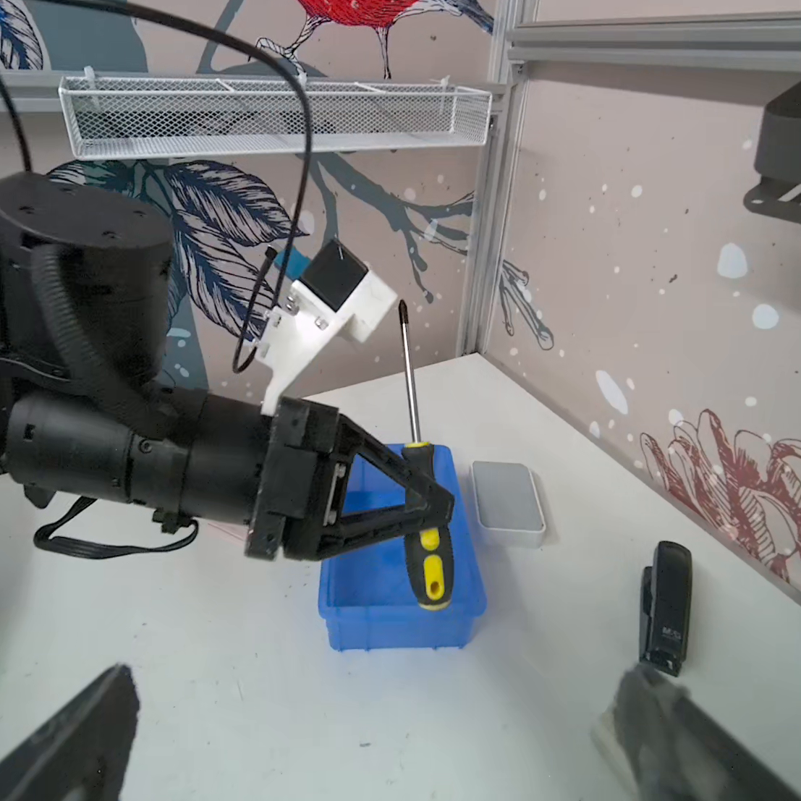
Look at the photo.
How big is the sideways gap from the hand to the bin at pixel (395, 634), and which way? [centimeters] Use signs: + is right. 1.3
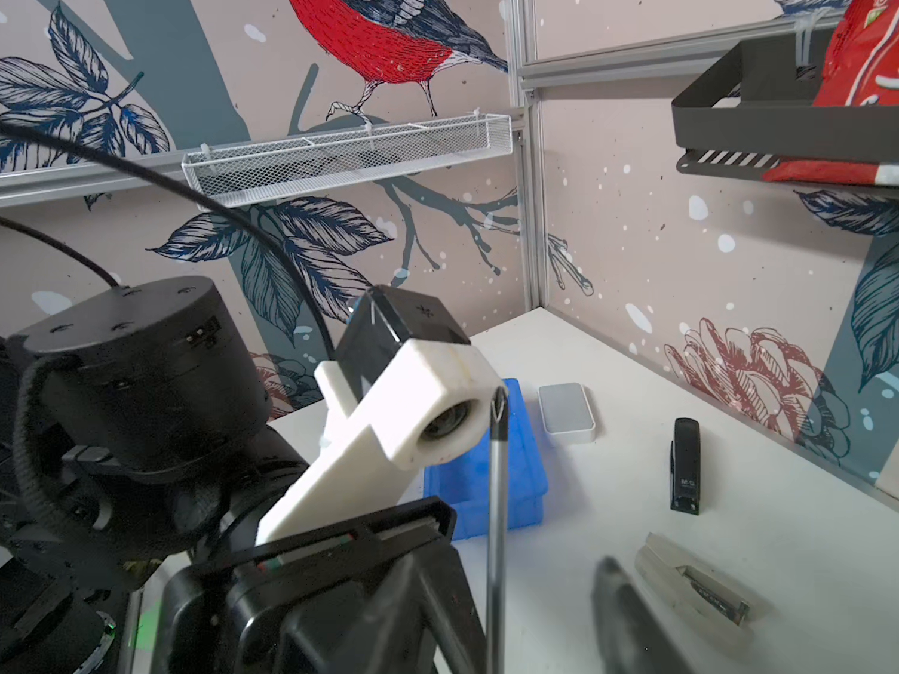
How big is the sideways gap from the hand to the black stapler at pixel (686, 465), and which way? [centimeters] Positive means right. 20.4
